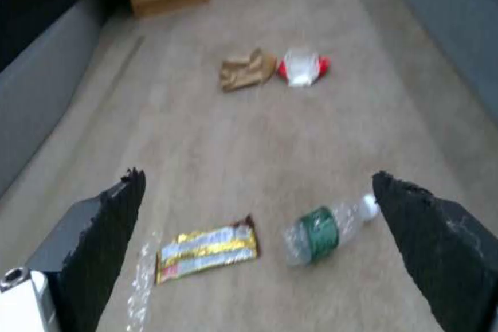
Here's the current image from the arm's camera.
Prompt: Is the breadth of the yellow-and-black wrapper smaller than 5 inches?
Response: Yes.

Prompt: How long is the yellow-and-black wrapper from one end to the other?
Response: Lengthwise, the yellow-and-black wrapper comes in at around 7.8 inches.

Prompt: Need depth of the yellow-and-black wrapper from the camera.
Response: The range from the camera to the yellow-and-black wrapper is 21.0 inches.

